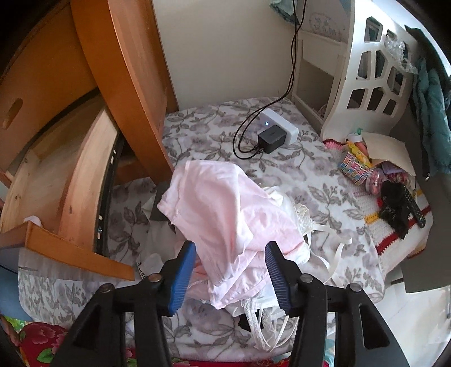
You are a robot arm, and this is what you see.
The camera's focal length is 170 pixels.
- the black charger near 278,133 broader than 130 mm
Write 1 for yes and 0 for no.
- 0
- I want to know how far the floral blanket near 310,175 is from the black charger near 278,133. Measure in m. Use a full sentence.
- A string stretched from the floral blanket near 310,175 to the black charger near 278,133 would measure 0.128 m.
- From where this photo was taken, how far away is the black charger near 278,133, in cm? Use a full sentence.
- Looking through the camera, the black charger near 278,133 is about 39.0 cm away.
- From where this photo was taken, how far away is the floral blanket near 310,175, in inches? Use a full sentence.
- The floral blanket near 310,175 appears at a camera distance of 14.6 in.
